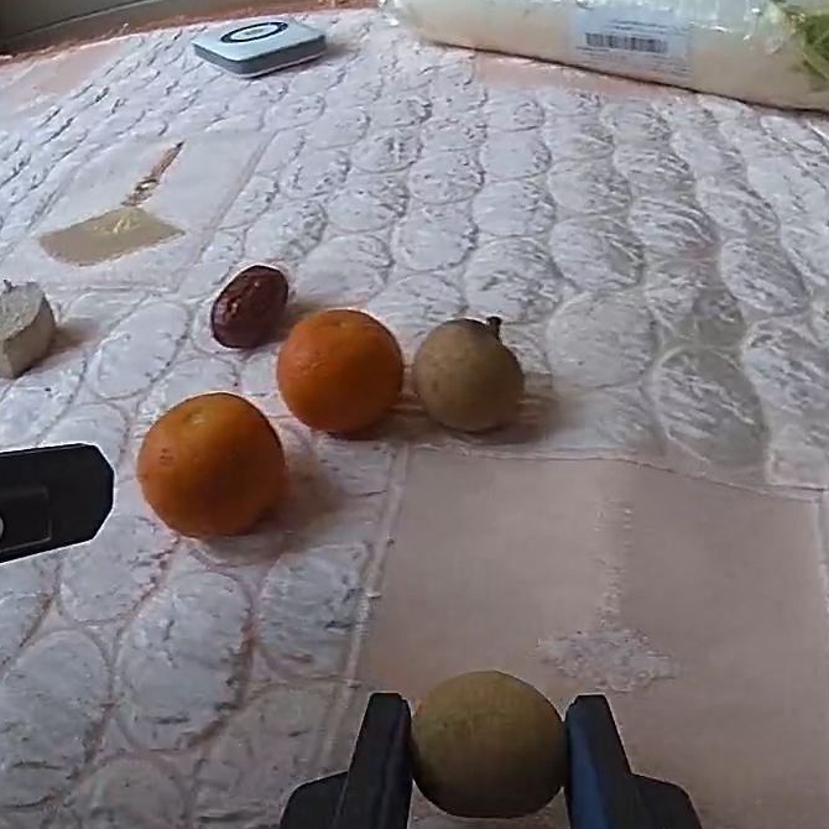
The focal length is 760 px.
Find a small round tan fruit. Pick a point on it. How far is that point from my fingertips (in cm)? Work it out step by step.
Where the fingertips would meet: pixel (477, 738), depth ≈ 12.9 cm
Small round tan fruit: pixel (486, 759), depth ≈ 10.8 cm
Forward = object depth - fingertip depth = 10.8 - 12.9 = -2.1 cm
Right of the fingertips ≈ 0.1 cm
Down from the fingertips ≈ -0.3 cm
Straight-line distance = sqrt(forward^2 + right^2 + down^2) = sqrt((-2.1)^2 + 0.1^2 + (-0.3)^2) = 2.1 cm
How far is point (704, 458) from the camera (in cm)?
18.2
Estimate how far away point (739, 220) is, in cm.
25.2
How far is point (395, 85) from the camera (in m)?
0.34
